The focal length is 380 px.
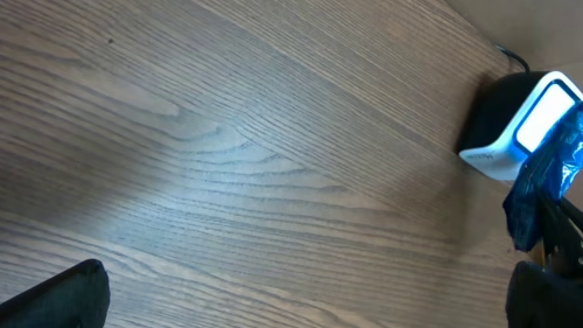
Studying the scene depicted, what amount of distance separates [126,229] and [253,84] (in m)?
0.165

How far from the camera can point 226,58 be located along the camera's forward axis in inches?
13.28

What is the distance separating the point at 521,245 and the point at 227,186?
1.015 feet

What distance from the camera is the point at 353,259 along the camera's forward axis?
1.346ft

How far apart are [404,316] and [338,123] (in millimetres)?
242

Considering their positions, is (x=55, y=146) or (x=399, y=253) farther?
(x=399, y=253)

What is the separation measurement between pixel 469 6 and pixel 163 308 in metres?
0.463

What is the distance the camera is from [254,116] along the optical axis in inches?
13.86

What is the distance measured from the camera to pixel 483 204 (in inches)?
19.39

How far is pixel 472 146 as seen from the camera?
17.40 inches

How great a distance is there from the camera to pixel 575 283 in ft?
1.025

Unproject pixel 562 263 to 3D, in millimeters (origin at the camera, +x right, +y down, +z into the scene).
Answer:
(236, 86, 323)

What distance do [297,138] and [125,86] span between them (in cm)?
16.0

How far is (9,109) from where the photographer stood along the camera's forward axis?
274 millimetres

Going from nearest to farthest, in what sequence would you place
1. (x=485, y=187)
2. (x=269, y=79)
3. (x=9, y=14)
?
(x=9, y=14)
(x=269, y=79)
(x=485, y=187)

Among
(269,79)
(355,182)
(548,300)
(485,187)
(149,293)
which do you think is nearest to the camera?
(548,300)

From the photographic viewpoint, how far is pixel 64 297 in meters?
0.079

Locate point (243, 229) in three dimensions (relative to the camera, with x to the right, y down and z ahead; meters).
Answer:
(-0.044, 0.060, 0.355)

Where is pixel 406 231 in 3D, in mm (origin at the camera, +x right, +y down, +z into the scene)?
(133, 78, 438)

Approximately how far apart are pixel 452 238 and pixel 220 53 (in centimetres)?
35.5

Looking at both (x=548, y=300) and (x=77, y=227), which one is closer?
(x=548, y=300)

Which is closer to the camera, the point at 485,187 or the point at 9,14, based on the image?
the point at 9,14

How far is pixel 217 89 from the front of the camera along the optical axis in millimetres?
336
